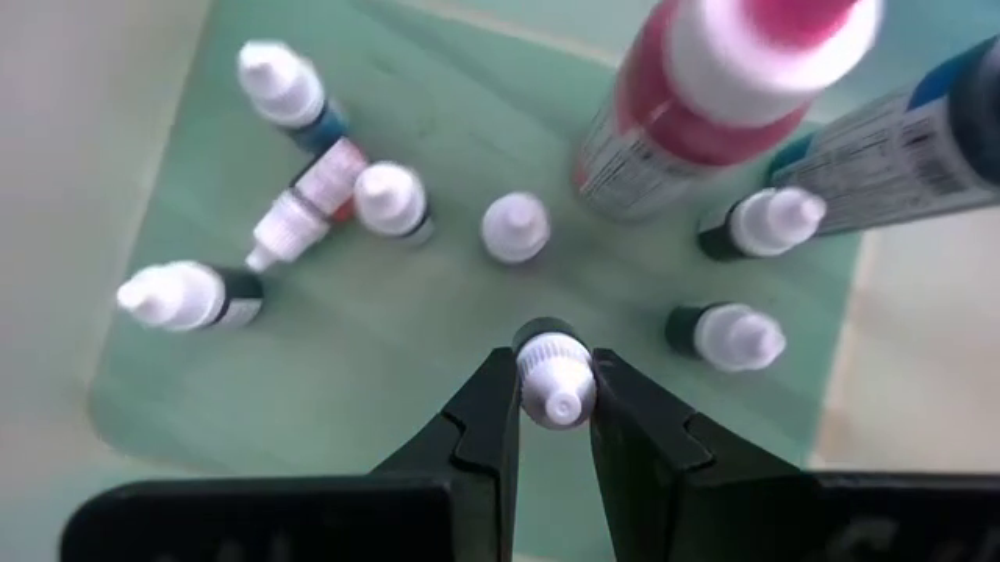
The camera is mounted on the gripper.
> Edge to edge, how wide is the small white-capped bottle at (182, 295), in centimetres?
About 1.9 cm, judging by the image.
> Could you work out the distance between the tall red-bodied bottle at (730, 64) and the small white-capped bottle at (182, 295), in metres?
Roughly 0.133 m.
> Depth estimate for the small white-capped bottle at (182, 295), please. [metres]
Roughly 0.128 m from the viewpoint.
